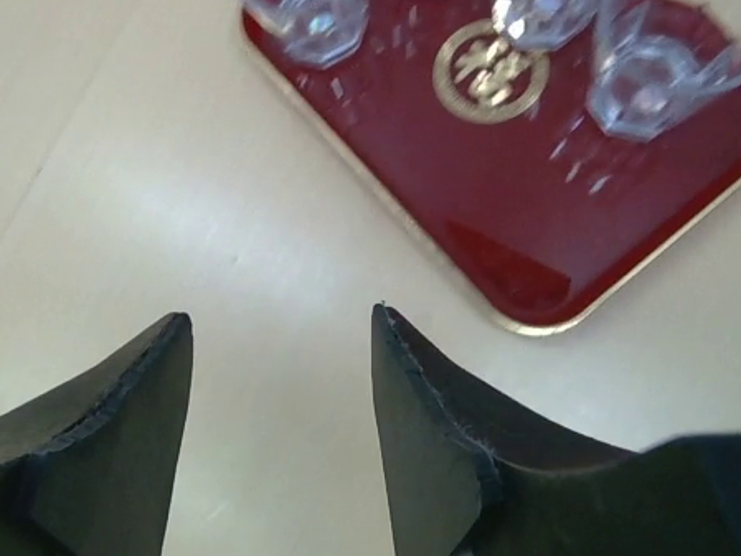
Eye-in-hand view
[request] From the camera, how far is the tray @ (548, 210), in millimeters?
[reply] 307 millimeters.
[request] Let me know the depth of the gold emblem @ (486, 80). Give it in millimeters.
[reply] 327 millimeters.
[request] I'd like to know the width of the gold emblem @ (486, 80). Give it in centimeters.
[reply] 5.4 centimeters.
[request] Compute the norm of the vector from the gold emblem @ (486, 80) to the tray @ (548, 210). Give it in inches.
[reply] 2.9 inches.
